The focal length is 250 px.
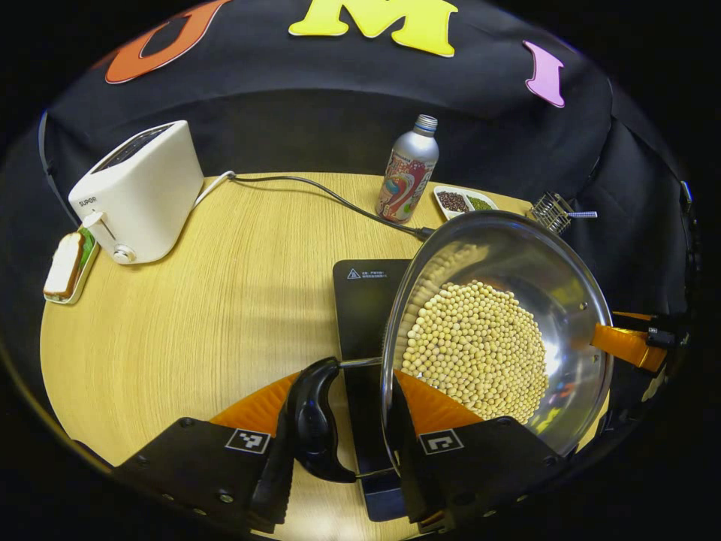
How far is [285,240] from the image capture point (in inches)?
9.63

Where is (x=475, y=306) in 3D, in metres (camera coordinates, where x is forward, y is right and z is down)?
(0.200, 0.105, 0.037)

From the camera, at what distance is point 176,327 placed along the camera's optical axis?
0.541 feet

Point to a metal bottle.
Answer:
(408, 169)

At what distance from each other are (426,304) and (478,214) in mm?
92

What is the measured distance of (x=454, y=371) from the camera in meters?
0.16

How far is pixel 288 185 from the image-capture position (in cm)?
30.8

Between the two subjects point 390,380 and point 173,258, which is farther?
point 173,258

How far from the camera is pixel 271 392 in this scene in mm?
104

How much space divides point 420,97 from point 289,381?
0.42 metres

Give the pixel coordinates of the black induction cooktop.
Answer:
[362,301]

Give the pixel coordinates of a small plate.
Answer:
[79, 286]

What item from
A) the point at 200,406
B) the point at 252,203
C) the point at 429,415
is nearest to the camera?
the point at 429,415

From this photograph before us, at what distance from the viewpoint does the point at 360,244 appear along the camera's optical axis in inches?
10.12

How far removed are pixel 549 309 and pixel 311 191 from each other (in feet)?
1.11

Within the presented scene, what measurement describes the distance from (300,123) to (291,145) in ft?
0.14

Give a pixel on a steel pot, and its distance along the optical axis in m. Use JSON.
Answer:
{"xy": [550, 278], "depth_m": 0.194}

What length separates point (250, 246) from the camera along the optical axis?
23.3 centimetres

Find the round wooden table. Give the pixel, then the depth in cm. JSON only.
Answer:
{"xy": [211, 301], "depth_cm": 18.8}

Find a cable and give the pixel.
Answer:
(351, 207)

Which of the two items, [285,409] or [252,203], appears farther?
[252,203]

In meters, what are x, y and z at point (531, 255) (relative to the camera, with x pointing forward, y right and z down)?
(0.192, 0.167, -0.017)

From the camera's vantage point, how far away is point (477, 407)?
5.69 inches
